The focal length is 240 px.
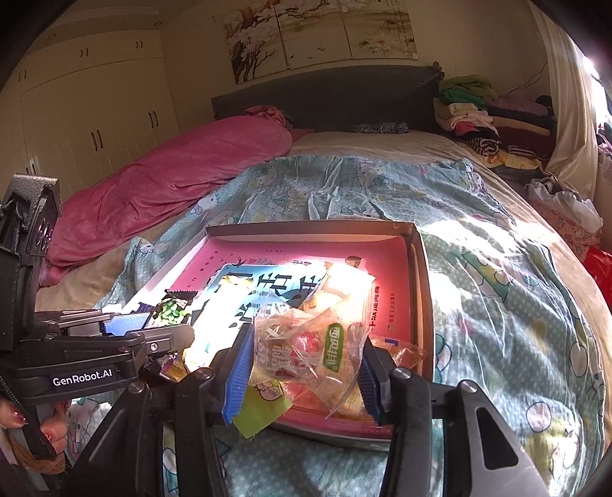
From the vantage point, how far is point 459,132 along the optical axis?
1045 millimetres

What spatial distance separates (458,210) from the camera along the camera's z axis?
0.33 meters

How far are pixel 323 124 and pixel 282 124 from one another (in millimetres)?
827

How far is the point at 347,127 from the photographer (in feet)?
5.28

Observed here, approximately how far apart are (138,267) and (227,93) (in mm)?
2500

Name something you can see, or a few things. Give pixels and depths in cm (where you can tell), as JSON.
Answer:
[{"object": "clear plastic snack bag", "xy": [306, 344]}, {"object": "pink blanket", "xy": [172, 179], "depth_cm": 59.0}, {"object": "light blue cartoon bedspread", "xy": [497, 290], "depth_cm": 17.0}]

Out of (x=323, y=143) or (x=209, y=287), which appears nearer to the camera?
(x=209, y=287)

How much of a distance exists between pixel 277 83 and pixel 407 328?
2.30 m

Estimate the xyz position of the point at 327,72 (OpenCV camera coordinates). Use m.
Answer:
(0.202, -1.643, 1.458)

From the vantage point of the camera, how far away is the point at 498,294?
167mm

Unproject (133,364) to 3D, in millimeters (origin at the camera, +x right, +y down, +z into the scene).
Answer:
(-84, 48, 86)

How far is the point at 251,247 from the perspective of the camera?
319mm

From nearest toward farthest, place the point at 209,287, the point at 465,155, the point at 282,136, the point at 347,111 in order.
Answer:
the point at 209,287 → the point at 465,155 → the point at 282,136 → the point at 347,111

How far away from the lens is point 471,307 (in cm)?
16.8

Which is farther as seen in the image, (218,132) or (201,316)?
(218,132)

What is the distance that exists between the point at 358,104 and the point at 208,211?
167.6 cm

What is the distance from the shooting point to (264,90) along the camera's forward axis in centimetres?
171.4

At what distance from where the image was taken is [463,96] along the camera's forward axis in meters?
0.94
